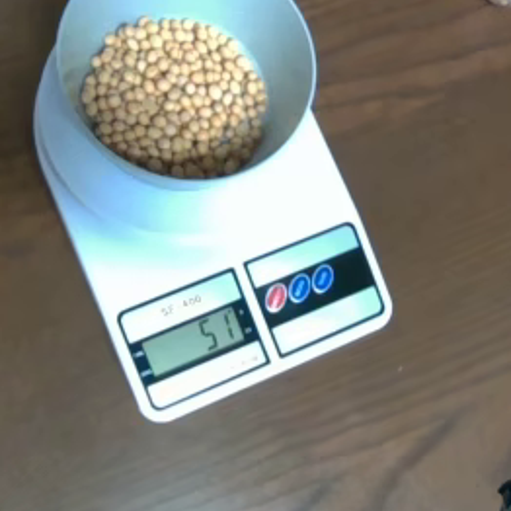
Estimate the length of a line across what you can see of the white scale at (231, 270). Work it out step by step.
Physical size ≈ 15.1 cm
Edges: (77, 252), (329, 151)
Apparent size = √((329 − 77)² + (252 − 151)²) = 271 px
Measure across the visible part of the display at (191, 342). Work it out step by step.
Physical size ≈ 5.2 cm
Edges: (149, 360), (239, 322)
Apparent size = √((239 − 149)² + (360 − 322)²) = 98 px
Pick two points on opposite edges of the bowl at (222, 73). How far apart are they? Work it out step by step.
Physical size ≈ 11.9 cm
Edges: (59, 73), (314, 73)
Apparent size = 314 − 59 = 255 px
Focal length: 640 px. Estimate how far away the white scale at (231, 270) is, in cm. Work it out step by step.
Depth = focal length × physical size ÷ apparent size = 640 × 15.1 ÷ 271 = 35.7 cm
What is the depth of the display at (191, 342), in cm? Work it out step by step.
Depth = focal length × physical size ÷ apparent size = 640 × 5.2 ÷ 98 = 34.0 cm
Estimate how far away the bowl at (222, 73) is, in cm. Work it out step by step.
Depth = focal length × physical size ÷ apparent size = 640 × 11.9 ÷ 255 = 29.9 cm
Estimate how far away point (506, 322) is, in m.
0.38
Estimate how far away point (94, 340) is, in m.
0.34
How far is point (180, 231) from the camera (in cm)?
31.7
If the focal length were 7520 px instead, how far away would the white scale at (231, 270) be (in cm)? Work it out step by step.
Depth = focal length × physical size ÷ apparent size = 7520 × 15.1 ÷ 271 = 419.0 cm
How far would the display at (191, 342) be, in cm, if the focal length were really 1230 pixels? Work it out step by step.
Depth = focal length × physical size ÷ apparent size = 1230 × 5.2 ÷ 98 = 65.3 cm
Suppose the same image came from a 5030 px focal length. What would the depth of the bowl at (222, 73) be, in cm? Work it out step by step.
Depth = focal length × physical size ÷ apparent size = 5030 × 11.9 ÷ 255 = 234.7 cm
